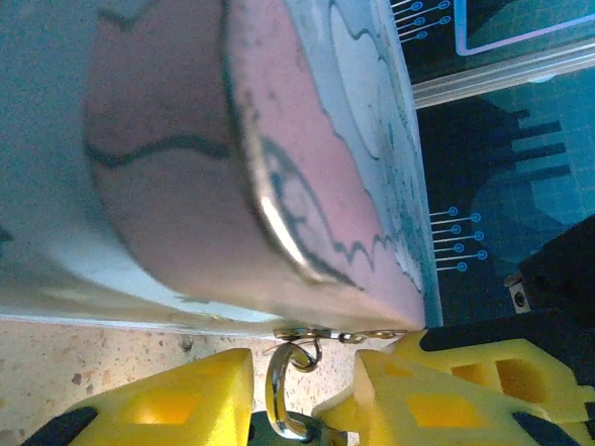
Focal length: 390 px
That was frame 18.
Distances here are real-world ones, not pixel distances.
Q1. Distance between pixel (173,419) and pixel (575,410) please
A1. A string stretched from pixel (173,419) to pixel (575,410) would measure 4 inches.

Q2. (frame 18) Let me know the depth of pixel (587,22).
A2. Looking through the camera, pixel (587,22) is about 26 inches away.

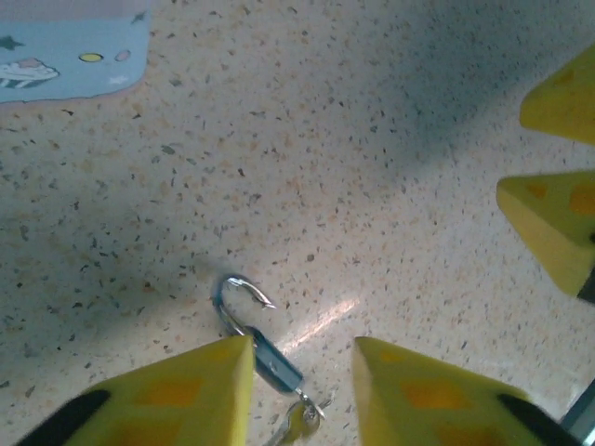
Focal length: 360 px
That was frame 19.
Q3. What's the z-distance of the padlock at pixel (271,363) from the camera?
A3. The padlock at pixel (271,363) lies at roughly 5 inches from the camera.

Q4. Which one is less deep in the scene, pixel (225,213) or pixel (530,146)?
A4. From the camera's viewpoint, the closer of pixel (225,213) and pixel (530,146) is pixel (225,213).

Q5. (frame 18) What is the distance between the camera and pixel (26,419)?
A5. The z-distance from the camera to pixel (26,419) is 3 inches.

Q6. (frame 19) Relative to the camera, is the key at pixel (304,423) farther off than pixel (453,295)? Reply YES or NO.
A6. NO

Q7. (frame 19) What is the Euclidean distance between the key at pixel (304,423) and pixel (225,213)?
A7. Straight-line distance, the key at pixel (304,423) to pixel (225,213): 4 inches.

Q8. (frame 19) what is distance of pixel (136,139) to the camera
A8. The z-distance from the camera to pixel (136,139) is 5 inches.

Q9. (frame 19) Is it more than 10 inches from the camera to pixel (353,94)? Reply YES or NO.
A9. NO

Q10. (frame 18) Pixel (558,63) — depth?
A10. The distance from the camera to pixel (558,63) comes out to 29 inches.

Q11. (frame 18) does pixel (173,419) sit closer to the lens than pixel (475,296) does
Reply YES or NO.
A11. YES

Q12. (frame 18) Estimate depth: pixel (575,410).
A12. The distance from the camera to pixel (575,410) is 4 inches.

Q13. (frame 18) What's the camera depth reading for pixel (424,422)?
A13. Seen from the camera, pixel (424,422) lies at a depth of 3 inches.

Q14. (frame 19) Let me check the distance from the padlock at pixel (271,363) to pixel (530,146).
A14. distance from the padlock at pixel (271,363) to pixel (530,146) is roughly 8 inches

